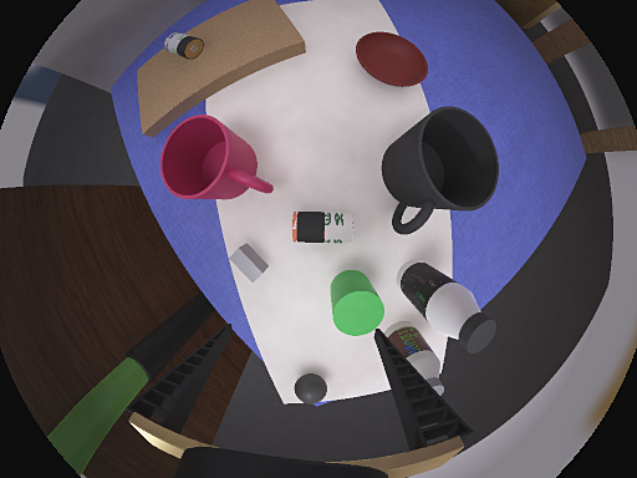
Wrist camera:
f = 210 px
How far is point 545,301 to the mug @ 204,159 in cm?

approximately 251.3 cm

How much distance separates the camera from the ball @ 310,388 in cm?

approximately 23.5 cm

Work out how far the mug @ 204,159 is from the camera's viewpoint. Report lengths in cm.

approximately 22.3 cm

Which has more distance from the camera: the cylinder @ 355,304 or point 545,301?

point 545,301

